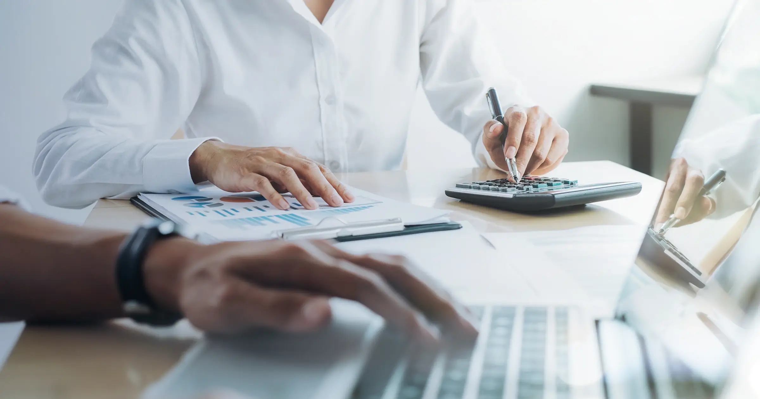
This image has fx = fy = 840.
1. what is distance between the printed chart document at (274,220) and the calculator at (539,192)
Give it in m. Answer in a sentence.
The real-world distance between the printed chart document at (274,220) and the calculator at (539,192) is approximately 0.255 meters.
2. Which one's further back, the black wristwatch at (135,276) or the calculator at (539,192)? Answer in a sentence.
Of the black wristwatch at (135,276) and the calculator at (539,192), the one with the larger depth is the calculator.
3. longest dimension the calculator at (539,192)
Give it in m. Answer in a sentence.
In real life, the calculator at (539,192) is about 0.188 meters long.
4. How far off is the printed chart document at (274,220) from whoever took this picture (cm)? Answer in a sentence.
From the viewpoint of this photo, the printed chart document at (274,220) is 71.8 centimeters away.
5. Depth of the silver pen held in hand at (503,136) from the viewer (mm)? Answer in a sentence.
Looking through the camera, the silver pen held in hand at (503,136) is about 958 millimeters away.
